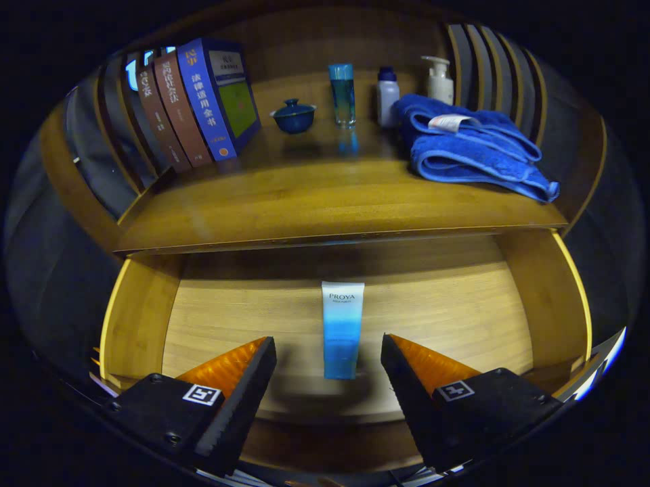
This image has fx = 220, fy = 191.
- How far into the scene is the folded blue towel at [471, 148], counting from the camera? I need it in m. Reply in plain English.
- The folded blue towel at [471, 148] lies at roughly 0.148 m from the camera.
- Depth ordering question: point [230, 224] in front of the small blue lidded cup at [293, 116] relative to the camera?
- yes
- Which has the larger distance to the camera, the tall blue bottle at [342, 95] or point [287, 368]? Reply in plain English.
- Seen from the camera, of the tall blue bottle at [342, 95] and point [287, 368] the further one is the tall blue bottle at [342, 95].
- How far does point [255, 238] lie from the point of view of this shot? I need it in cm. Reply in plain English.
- Relative to the camera, point [255, 238] sits at a depth of 16.1 cm.
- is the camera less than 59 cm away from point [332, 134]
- yes
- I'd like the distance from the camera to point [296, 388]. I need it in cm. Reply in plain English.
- The distance from the camera to point [296, 388] is 18.2 cm.
